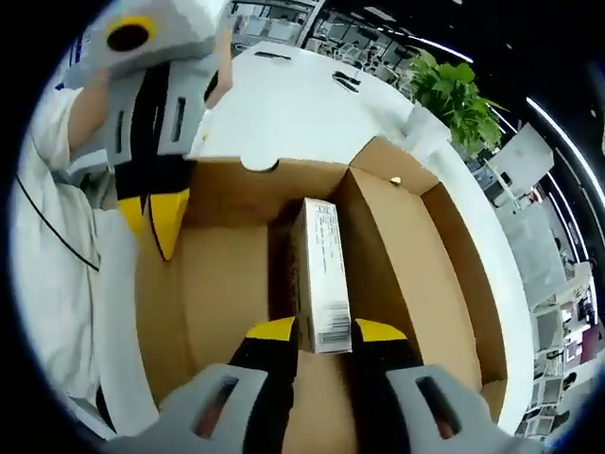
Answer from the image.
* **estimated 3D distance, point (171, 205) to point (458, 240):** 284 mm.
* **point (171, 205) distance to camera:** 94 mm.
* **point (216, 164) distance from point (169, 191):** 40 mm.
